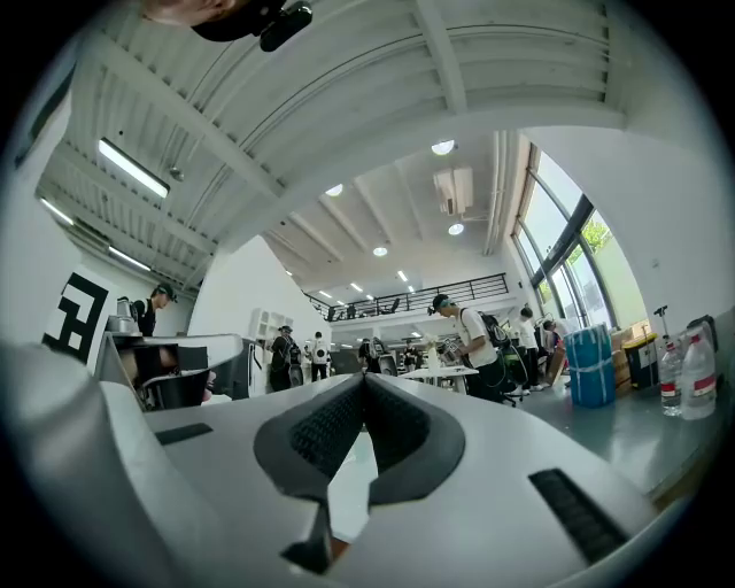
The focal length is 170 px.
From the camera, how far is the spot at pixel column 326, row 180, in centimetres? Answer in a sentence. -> From where the picture was taken, the spot at pixel column 326, row 180 is about 135.2 cm away.
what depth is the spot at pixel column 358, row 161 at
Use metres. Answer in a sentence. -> In camera coordinates, the spot at pixel column 358, row 161 has a depth of 1.193 m.
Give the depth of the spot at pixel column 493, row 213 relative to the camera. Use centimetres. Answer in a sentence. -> The distance between the lens and the spot at pixel column 493, row 213 is 397.7 cm.
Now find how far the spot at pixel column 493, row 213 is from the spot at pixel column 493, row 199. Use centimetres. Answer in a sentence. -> The segment joining the spot at pixel column 493, row 199 and the spot at pixel column 493, row 213 has a length of 48.6 cm.
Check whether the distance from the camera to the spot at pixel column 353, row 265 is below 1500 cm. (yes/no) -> Yes.
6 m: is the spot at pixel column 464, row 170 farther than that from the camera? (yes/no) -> No.
